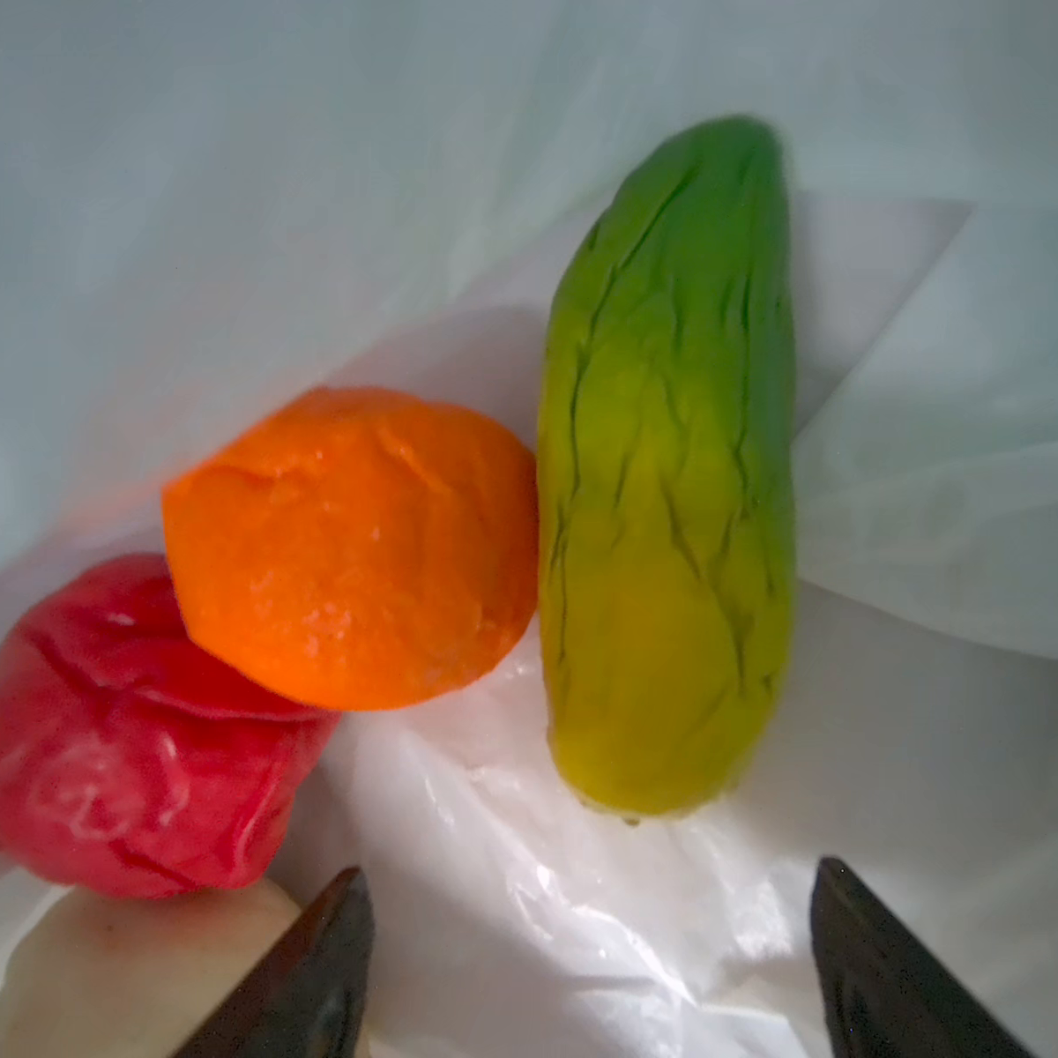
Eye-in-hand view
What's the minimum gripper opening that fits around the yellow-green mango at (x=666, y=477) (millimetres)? 44
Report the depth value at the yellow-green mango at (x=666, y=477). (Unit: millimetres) 96
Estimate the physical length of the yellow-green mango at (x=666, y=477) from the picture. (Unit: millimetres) 111
